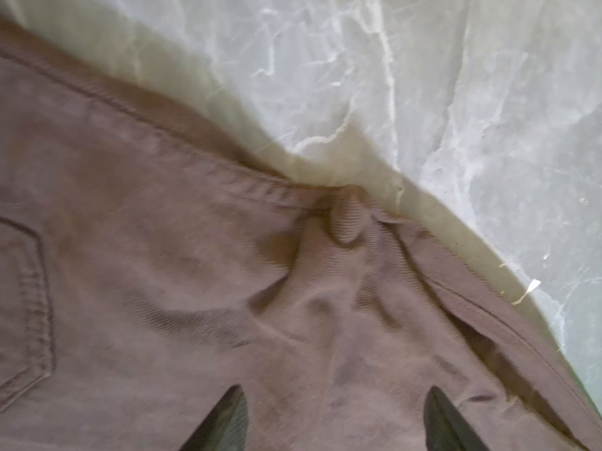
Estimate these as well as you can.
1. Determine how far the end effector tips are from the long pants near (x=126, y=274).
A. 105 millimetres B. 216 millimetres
A.
